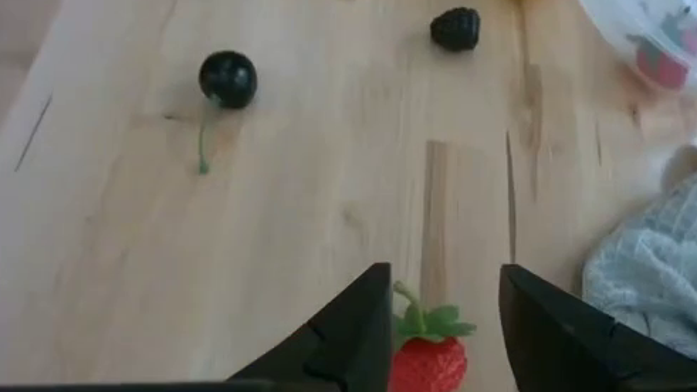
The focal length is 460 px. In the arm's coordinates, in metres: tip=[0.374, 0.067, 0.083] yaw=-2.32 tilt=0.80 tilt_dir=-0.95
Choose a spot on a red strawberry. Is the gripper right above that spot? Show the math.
Red strawberry: pixel (429, 368)
Going straight down, the gripper lands at: (402, 329)
Offset right in the image ~ 0.009 m
Offset up in the image ~ -0.014 m
Image right, in the arm's axes = (cos(yaw), sin(yaw)) = (cos(-2.32), sin(-2.32)) = (-0.681, -0.732)
Image up, in the arm's axes = (-sin(yaw), cos(yaw)) = (0.732, -0.681)
Move = offset right * image right + offset up * image up = 0.009 * (-0.681, -0.732) + (-0.014) * (0.732, -0.681) = (-0.016, 0.003) m
New position = tip + move = (0.374, 0.067) + (-0.016, 0.003) = (0.358, 0.070) m
Distance to move = sqrt((-0.016)**2 + 0.003**2) = 0.016 m
Lined up (within 0.02 m)? 0.016 < 0.02, so yes
